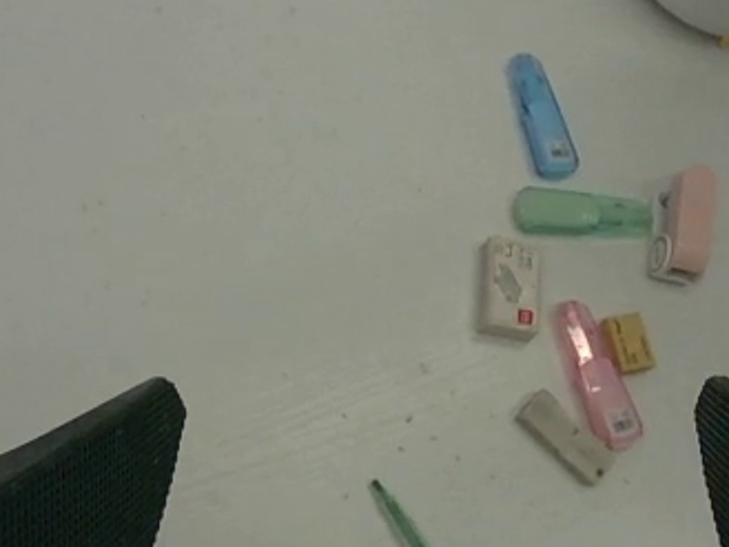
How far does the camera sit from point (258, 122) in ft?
1.619

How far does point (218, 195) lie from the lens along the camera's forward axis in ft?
1.548

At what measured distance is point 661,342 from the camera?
483mm

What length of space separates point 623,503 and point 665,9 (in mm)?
344

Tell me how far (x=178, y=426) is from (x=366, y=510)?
0.920 feet

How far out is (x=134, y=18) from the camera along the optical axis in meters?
0.506

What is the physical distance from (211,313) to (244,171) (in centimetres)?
8.3

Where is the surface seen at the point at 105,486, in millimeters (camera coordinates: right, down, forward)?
(-35, 29, 123)

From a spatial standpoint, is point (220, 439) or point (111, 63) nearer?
point (220, 439)

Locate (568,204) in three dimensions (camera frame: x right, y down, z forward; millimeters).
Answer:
(119, -40, 493)

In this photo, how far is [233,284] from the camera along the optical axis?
1.491ft

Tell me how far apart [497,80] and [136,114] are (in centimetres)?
21.2

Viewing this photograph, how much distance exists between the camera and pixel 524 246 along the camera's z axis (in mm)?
474

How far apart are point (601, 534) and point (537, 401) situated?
7.6 centimetres

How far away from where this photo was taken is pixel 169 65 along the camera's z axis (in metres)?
0.498

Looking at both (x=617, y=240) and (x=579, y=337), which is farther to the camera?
(x=617, y=240)

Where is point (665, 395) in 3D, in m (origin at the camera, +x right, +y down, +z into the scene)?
(0.170, 0.069, 0.471)

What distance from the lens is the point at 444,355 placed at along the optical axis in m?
0.458

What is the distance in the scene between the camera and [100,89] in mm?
485

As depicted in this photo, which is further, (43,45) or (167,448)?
(43,45)

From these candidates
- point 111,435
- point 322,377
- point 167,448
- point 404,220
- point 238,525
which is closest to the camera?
point 111,435

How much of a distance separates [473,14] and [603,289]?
197 millimetres

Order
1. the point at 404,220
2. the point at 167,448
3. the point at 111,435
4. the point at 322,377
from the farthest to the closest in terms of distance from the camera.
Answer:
the point at 404,220 > the point at 322,377 > the point at 167,448 > the point at 111,435
